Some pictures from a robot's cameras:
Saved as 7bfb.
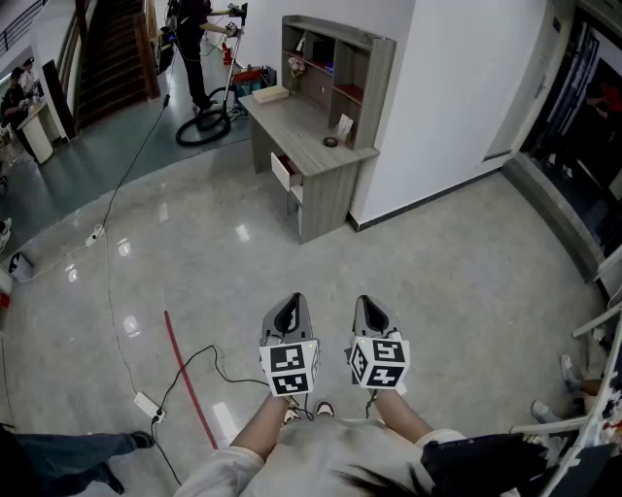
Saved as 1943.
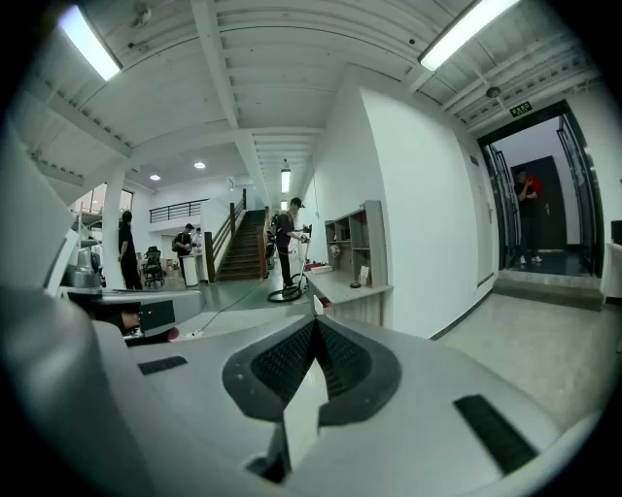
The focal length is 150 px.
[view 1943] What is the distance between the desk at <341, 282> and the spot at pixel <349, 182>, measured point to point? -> I'd say 0.98 metres.
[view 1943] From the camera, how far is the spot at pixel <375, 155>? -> The spot at pixel <375, 155> sits about 0.93 metres away.
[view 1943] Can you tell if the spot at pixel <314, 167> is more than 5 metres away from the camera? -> No
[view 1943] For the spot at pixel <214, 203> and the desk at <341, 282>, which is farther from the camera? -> That's the spot at pixel <214, 203>.
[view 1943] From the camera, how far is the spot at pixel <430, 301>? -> 1.00 metres or so.
